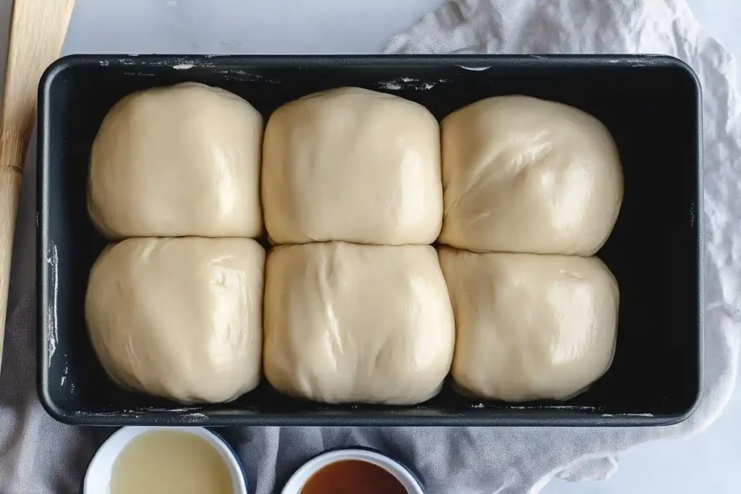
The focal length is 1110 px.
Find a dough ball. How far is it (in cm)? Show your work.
Pixel: (357, 322)
Endpoints: (265, 310), (454, 335)
Apparent span = √((454 − 265)² + (335 − 310)²) = 191 px
True span ≈ 7.0 cm
Depth = focal length × true span ÷ apparent span = 1110 × 7.0 ÷ 191 = 40.7 cm
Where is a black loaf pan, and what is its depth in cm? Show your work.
Pixel: (442, 87)
Endpoints: (37, 224), (700, 233)
Apparent span = √((700 − 37)² + (233 − 224)²) = 663 px
True span ≈ 25.1 cm
Depth = focal length × true span ÷ apparent span = 1110 × 25.1 ÷ 663 = 42.0 cm
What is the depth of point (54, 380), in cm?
41.3
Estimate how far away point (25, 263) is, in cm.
46.0
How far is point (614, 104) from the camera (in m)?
0.432
